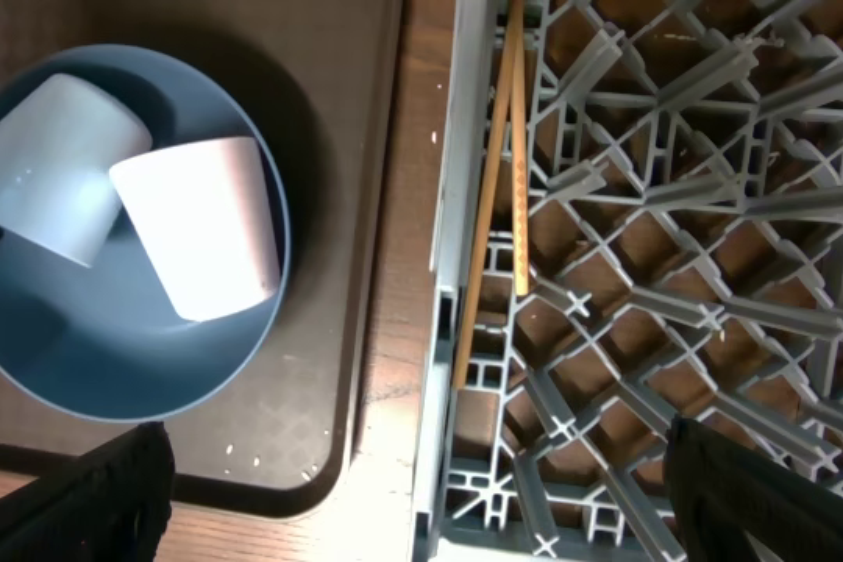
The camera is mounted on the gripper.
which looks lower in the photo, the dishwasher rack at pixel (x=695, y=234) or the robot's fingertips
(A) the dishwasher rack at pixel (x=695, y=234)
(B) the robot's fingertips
B
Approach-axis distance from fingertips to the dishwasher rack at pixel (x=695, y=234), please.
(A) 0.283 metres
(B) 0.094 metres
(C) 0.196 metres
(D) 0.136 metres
C
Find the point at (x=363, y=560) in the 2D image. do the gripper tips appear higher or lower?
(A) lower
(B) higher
B
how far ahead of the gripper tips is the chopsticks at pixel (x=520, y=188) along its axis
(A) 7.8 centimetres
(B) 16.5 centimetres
B
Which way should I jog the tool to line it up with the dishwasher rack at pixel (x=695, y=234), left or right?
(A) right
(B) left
A
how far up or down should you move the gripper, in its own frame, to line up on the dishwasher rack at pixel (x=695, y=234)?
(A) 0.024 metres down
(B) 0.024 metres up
A
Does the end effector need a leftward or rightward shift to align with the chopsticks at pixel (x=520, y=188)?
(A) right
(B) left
A
